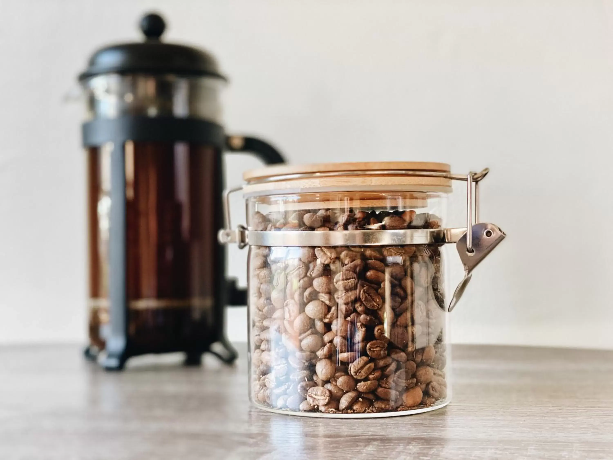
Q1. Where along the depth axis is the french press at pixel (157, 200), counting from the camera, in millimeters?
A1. Roughly 713 mm.

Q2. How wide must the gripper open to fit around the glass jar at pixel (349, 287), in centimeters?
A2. Roughly 10.8 cm.

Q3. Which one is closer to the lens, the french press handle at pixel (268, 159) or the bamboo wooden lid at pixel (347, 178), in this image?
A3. The bamboo wooden lid.

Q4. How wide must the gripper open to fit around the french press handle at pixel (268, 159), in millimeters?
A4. Roughly 50 mm.

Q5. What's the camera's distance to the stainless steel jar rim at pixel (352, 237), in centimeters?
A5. Roughly 53.1 cm.

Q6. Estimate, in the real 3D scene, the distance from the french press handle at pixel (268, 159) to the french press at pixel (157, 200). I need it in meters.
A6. Roughly 0.088 m.

